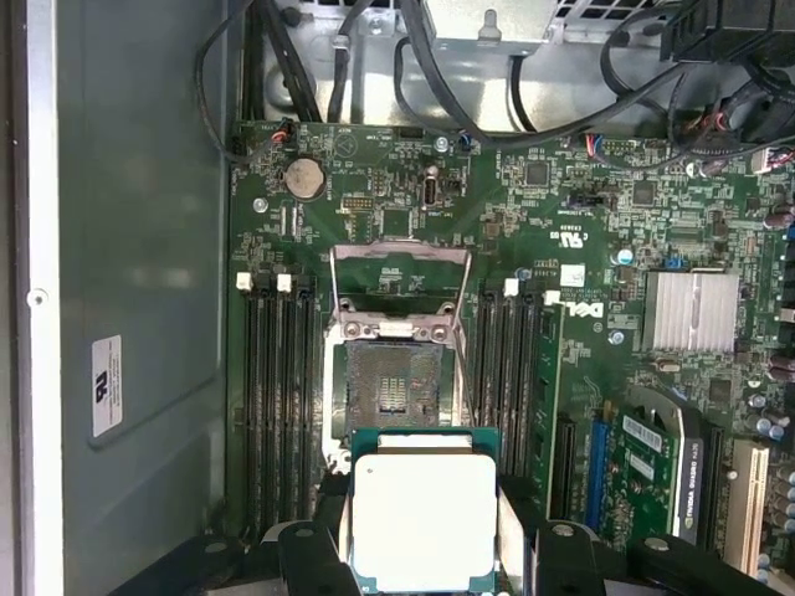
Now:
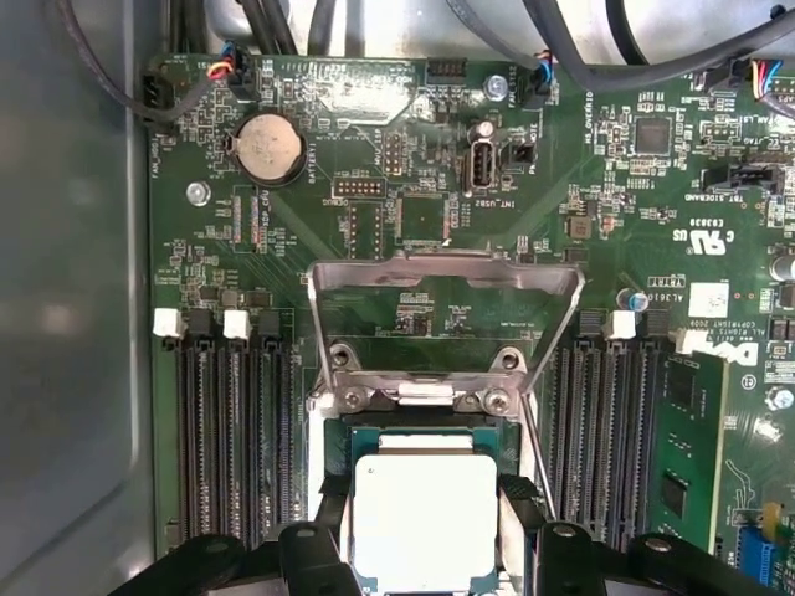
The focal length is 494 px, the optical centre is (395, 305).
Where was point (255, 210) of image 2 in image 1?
[294, 215]
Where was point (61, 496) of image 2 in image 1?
[191, 371]
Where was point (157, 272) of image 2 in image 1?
[233, 252]
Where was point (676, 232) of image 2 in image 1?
[552, 233]
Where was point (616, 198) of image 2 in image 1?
[515, 211]
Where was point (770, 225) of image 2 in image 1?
[610, 230]
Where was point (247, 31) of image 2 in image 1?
[290, 104]
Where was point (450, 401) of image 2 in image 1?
[410, 334]
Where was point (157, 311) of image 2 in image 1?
[237, 274]
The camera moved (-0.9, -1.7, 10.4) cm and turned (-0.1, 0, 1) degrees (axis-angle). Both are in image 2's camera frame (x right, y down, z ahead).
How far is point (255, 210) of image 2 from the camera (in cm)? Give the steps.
Same point in image 1: (294, 215)
Lens distortion: small
Without the rotation = (294, 215) rotated by (0.1, 0, -1) degrees = (292, 216)
Shift in x = 292 − 255 = 37 px
Pixels from centre = 292 − 395 = -103 px
Depth = (focal length × move right − pixels from centre × move ahead) ÷ shift = (494 × (-0.9) − (-103) × 10.4) ÷ 37 = (-444.6 − (-1071.2)) ÷ 37 = 626.6 ÷ 37 = 16.9 cm
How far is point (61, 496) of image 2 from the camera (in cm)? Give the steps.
Same point in image 1: (191, 371)
Lens distortion: small
Without the rotation = (191, 371) rotated by (0.1, 0, -1) degrees = (192, 374)
Shift in x = 192 − 61 = 131 px
Pixels from centre = 192 − 395 = -203 px
Depth = (focal length × move right − pixels from centre × move ahead) ÷ shift = (494 × (-0.9) − (-203) × 10.4) ÷ 131 = (-444.6 − (-2111.2)) ÷ 131 = 1666.6 ÷ 131 = 12.7 cm
